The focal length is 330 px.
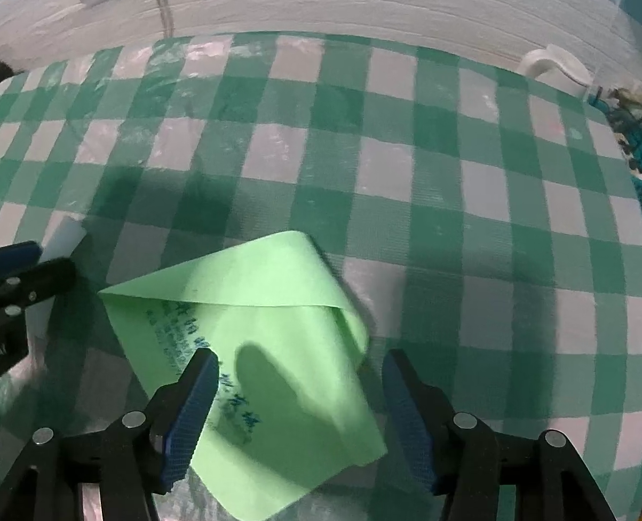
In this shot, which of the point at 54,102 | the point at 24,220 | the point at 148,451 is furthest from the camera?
the point at 54,102

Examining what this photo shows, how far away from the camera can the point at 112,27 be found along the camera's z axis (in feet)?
1.848

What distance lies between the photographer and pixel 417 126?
177mm

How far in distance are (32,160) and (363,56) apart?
9.50 inches

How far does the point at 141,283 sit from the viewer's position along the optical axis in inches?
5.57

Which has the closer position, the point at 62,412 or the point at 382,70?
the point at 62,412

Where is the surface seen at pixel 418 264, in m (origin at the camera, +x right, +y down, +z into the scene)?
(0.047, 0.002, 0.155)

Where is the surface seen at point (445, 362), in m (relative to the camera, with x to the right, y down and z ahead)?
(0.058, 0.046, 0.140)

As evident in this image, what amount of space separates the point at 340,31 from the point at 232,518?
0.835 meters

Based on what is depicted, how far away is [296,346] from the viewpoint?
133 mm

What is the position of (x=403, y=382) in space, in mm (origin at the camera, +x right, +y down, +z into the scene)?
(26, 37, 94)

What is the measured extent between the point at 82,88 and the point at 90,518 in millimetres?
280

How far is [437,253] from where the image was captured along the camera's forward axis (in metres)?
0.157

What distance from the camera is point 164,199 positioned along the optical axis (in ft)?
0.526

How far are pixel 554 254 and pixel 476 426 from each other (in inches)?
5.34

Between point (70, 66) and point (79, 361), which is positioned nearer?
point (79, 361)

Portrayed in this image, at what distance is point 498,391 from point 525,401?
19mm

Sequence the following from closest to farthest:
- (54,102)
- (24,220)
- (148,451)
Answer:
(148,451) → (24,220) → (54,102)

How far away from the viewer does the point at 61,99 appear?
172 mm

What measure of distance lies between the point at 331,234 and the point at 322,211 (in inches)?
0.51

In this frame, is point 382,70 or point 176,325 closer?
point 176,325

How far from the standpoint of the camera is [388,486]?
0.119 metres

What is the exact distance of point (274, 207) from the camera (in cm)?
16.2
